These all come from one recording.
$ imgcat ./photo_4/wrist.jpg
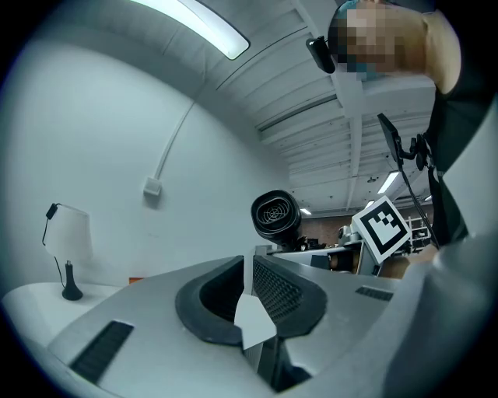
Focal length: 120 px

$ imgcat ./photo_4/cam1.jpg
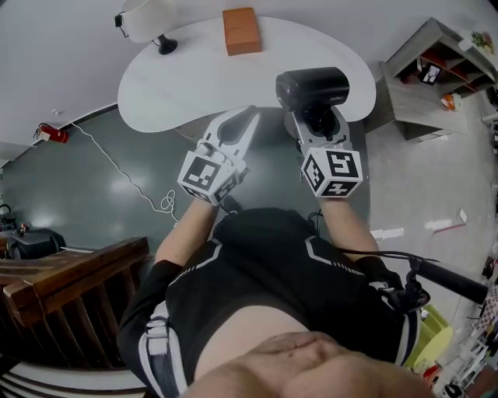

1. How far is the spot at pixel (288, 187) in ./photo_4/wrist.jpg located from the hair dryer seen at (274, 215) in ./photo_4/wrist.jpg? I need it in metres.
approximately 2.15 metres
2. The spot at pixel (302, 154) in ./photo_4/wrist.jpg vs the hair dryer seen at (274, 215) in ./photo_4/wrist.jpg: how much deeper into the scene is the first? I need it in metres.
approximately 1.86 metres
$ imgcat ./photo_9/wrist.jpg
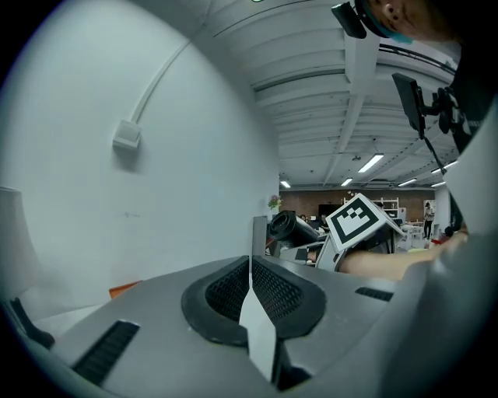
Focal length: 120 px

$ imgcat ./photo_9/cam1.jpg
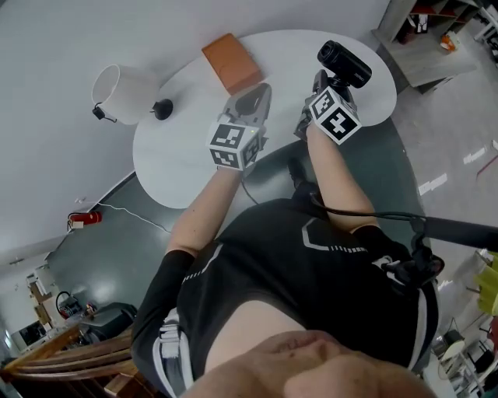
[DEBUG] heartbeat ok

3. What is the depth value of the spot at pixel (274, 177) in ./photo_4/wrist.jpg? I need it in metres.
approximately 1.76 metres
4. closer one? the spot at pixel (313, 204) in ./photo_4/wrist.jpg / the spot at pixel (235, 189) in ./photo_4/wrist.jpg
the spot at pixel (235, 189) in ./photo_4/wrist.jpg
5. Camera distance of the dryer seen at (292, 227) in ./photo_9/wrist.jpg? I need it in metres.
approximately 0.22 metres
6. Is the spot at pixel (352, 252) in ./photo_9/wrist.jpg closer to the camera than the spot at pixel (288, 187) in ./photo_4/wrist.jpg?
yes
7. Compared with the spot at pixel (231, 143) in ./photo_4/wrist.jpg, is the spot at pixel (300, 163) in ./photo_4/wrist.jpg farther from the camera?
yes
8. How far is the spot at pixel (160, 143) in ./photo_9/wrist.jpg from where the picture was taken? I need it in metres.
approximately 0.39 metres
